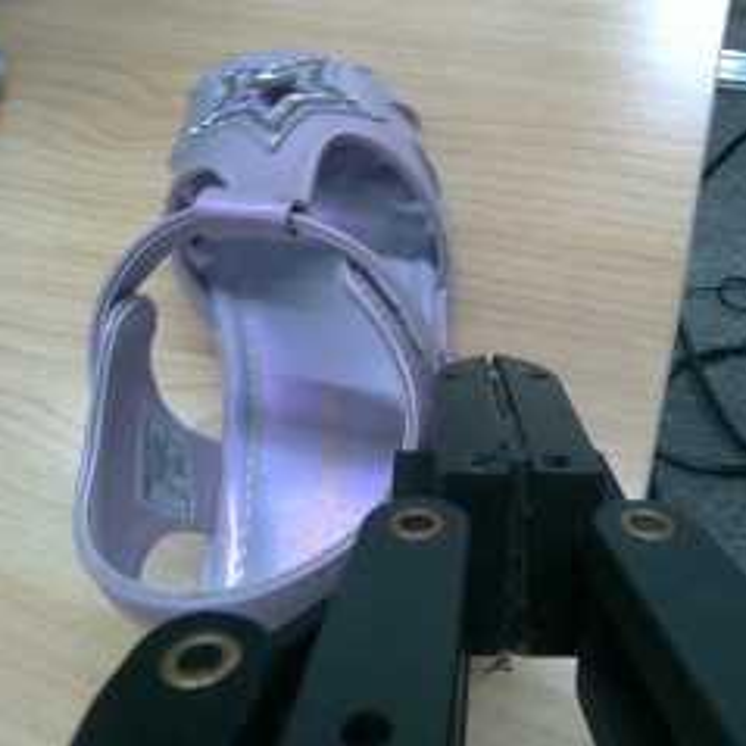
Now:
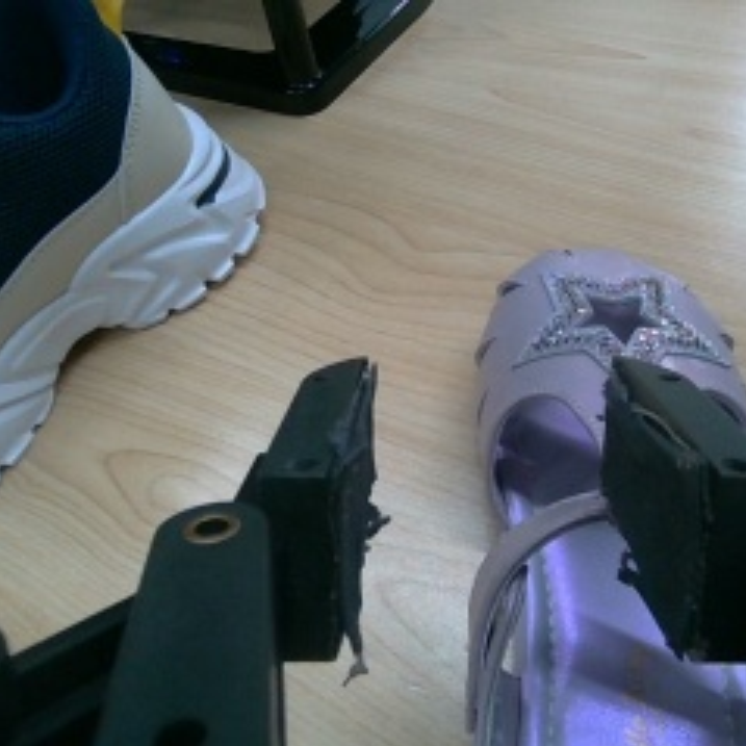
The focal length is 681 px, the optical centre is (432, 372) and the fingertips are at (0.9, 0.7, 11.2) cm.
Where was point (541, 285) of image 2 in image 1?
[213, 83]
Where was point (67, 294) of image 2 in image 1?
out of view
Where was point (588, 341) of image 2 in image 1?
[237, 115]
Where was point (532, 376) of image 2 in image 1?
[192, 157]
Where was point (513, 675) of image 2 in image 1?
[214, 440]
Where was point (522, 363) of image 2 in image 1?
[187, 150]
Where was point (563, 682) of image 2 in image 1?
[264, 443]
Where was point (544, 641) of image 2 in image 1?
[246, 408]
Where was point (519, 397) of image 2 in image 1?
[181, 177]
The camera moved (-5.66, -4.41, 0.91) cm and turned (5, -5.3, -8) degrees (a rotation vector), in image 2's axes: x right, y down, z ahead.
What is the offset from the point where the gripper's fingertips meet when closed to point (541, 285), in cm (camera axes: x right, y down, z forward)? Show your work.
Same point in image 1: (213, 83)
Lens distortion: small
Corrected for the turn = (213, 83) rotated by (-5, 5.3, 8) degrees = (322, 135)
Shift in x = 322 - 541 = -219 px
Pixels from centre = 322 - 432 = -110 px
Depth = (focal length * move right - pixels from centre * move ahead) / shift = (681 * (-5.66) - (-110) * 0.91) / (-219) = (-3854.46 - (-100.1)) / (-219) = -3754.36 / (-219) = 17.1 cm
Right of the camera = (x - centre x) * depth / focal length = (541 - 432) * 17.1 / 681 = 2.7 cm
Down from the camera = (y - centre y) * depth / focal length = (285 - 372) * 17.1 / 681 = -2.2 cm
From the fingertips = (right, down, depth) - fingertips = (2.7, -2.2, 17.1) - (0.9, 0.7, 11.2) = (1.8, -2.9, 5.9) cm
Would closing now pinch that exact spot? no
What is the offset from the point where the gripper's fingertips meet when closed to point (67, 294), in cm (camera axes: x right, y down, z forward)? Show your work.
Same point in image 1: out of view, so can't triangulate
Depth ~ 21.4 cm
Right of the camera = (x - centre x) * depth / focal length = (67 - 432) * 21.4 / 681 = -11.5 cm
Down from the camera = (y - centre y) * depth / focal length = (294 - 372) * 21.4 / 681 = -2.5 cm
From the fingertips = (right, down, depth) - fingertips = (-11.5, -2.5, 21.4) - (0.9, 0.7, 11.2) = (-12.4, -3.2, 10.2) cm
Would closing now pinch that exact spot? no
